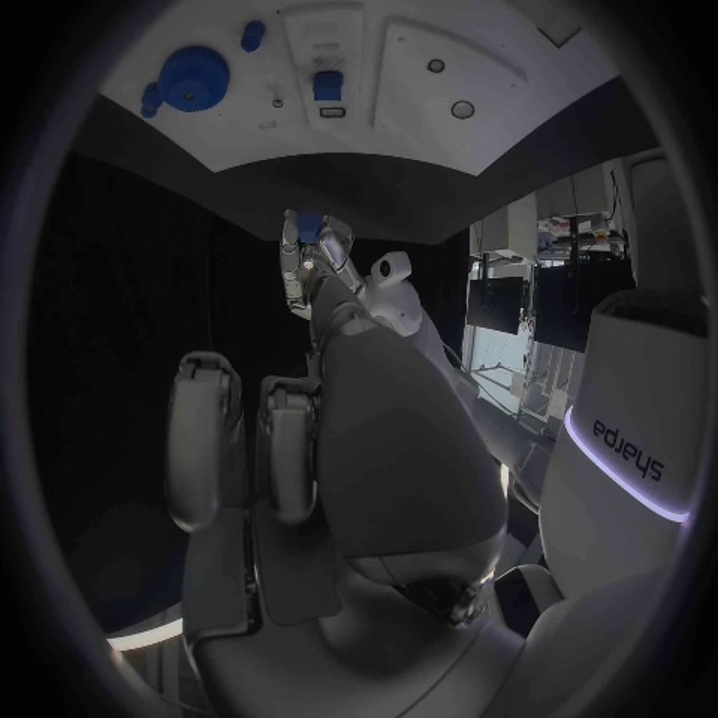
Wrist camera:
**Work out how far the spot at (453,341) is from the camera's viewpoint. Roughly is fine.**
159 centimetres

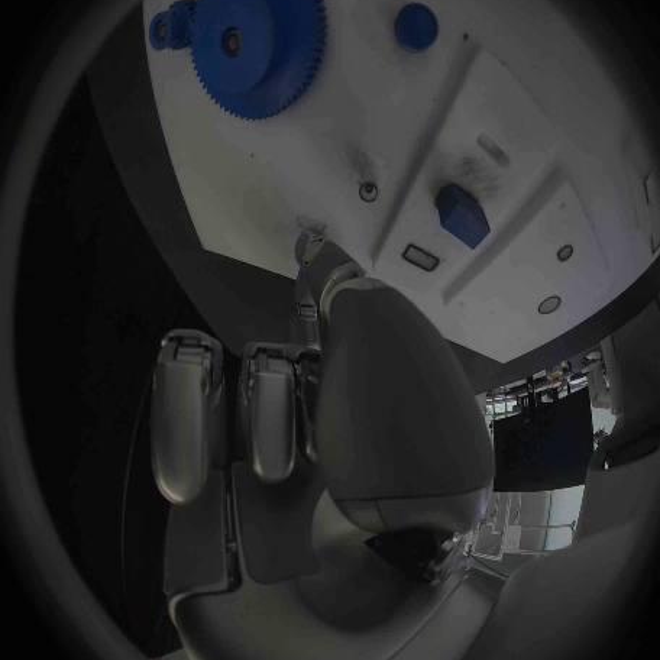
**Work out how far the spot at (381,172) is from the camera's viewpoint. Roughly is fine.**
9 centimetres

